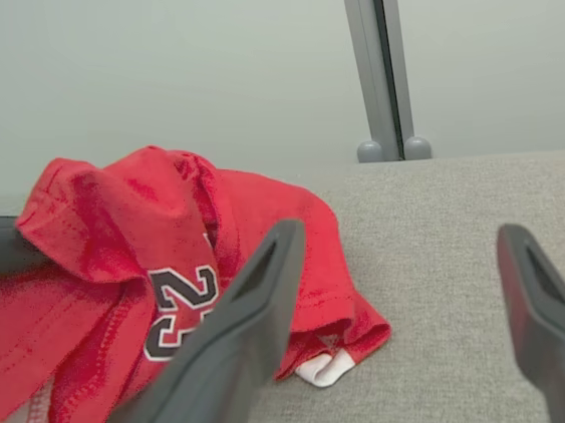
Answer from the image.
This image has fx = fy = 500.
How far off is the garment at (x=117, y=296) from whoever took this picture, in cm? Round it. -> 21
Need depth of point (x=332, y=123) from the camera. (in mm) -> 717
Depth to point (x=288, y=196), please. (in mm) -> 277
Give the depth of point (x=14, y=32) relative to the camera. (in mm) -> 801
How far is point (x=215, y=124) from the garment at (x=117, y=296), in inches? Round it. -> 23
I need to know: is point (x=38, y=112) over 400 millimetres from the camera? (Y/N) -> Y.
